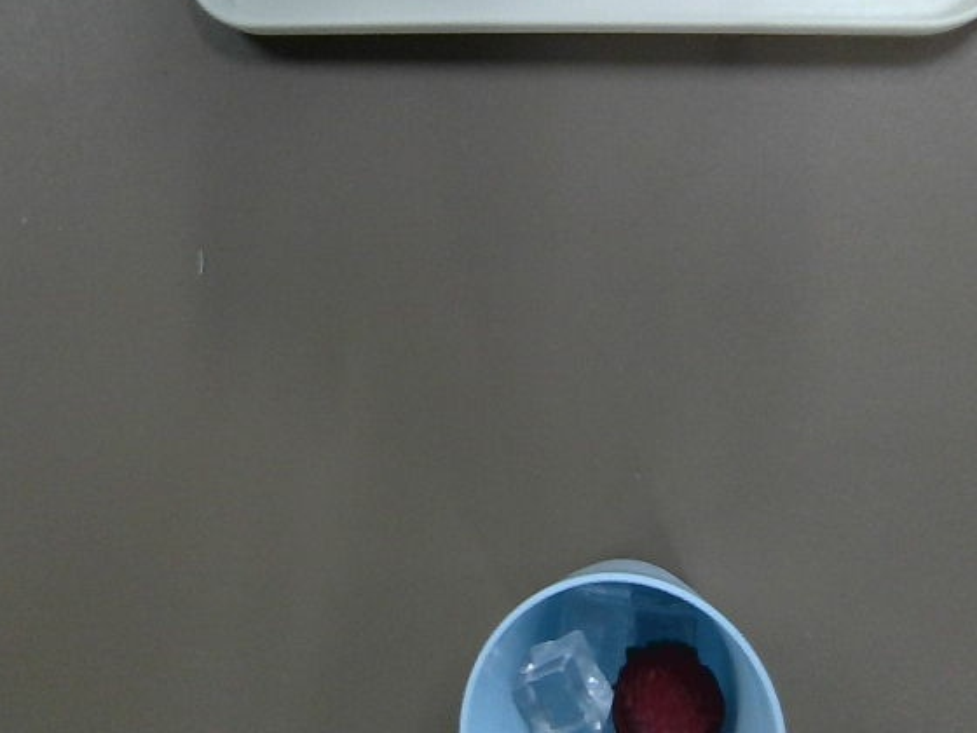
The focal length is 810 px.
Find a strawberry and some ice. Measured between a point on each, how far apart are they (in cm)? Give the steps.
Strawberry: pixel (665, 693), depth ≈ 23.4 cm
Ice: pixel (564, 697), depth ≈ 24.9 cm
Difference in the image plane ≈ 3.0 cm
Depth difference = 24.9 - 23.4 = 1.5 cm
Total distance = √(difference in the image plane² + depth difference²) = √(3.0² + 1.5²) = 3.4 cm
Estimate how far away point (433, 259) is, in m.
0.296
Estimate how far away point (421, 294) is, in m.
0.295
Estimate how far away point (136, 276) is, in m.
0.314
